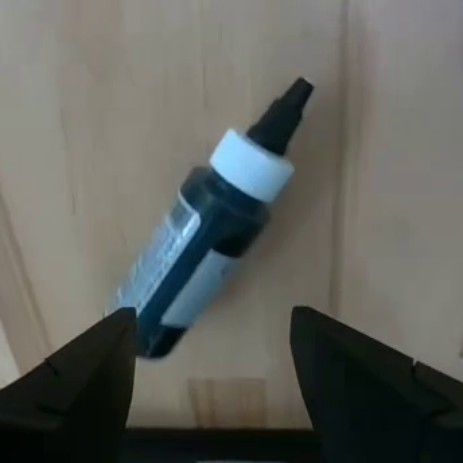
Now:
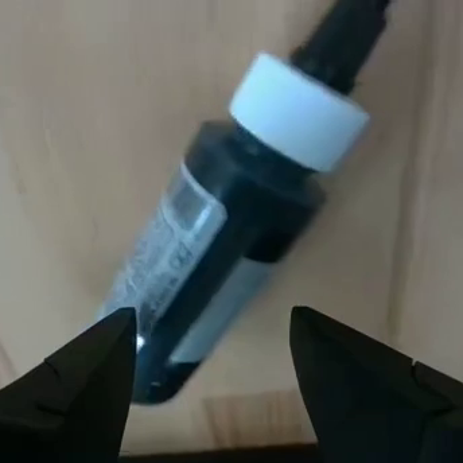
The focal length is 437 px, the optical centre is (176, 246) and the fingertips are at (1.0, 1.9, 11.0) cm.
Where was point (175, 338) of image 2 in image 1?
[165, 304]
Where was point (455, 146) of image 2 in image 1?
[368, 194]
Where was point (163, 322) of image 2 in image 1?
[158, 292]
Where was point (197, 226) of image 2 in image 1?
[185, 230]
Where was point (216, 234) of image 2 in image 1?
[194, 234]
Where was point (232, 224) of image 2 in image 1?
[204, 228]
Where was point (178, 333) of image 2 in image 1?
[167, 300]
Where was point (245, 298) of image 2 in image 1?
[216, 279]
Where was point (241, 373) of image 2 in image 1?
[218, 359]
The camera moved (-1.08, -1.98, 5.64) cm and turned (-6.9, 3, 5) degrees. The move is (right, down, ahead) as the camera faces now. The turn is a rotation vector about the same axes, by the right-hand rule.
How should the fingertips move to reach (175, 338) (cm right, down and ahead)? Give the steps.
In image 1: (165, 304)
Lens distortion: small
Without the rotation = (165, 304) rotated by (6.9, -3, -5) degrees = (145, 253)
Parallax in y = 253 - 338 = -85 px
Pixels from centre = 253 - 246 = 7 px
Depth = (focal length × move down - pixels from centre × move ahead) / parallax = (437 × (-1.98) - 7 × 5.64) / (-85) = (-865.26 - 39.48) / (-85) = -904.74 / (-85) = 10.6 cm
Right of the camera = (x - centre x) × depth / focal length = (175 - 176) × 10.6 / 437 = 0.0 cm
Down from the camera = (y - centre y) × depth / focal length = (338 - 246) × 10.6 / 437 = 2.2 cm
From the fingertips = (right, down, depth) - fingertips = (0.0, 2.2, 10.6) - (1.0, 1.9, 11.0) = (-1.0, 0.3, -0.4) cm
Is that point where the fingertips would close? yes
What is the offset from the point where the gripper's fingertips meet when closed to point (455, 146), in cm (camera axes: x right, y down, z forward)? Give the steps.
In image 1: (368, 194)
Lens distortion: small
Without the rotation = (368, 194) rotated by (6.9, -3, -5) degrees = (338, 126)
Parallax in x = 338 - 455 = -117 px
Pixels from centre = 338 - 176 = 162 px
Depth = (focal length × move right - pixels from centre × move ahead) / parallax = (437 × (-1.08) - 162 × 5.64) / (-117) = (-471.96 - 913.68) / (-117) = -1385.64 / (-117) = 11.8 cm
Right of the camera = (x - centre x) × depth / focal length = (455 - 176) × 11.8 / 437 = 7.5 cm
Down from the camera = (y - centre y) × depth / focal length = (146 - 246) × 11.8 / 437 = -2.7 cm
From the fingertips = (right, down, depth) - fingertips = (7.5, -2.7, 11.8) - (1.0, 1.9, 11.0) = (6.5, -4.6, 0.8) cm
Is that point where the fingertips would close? no
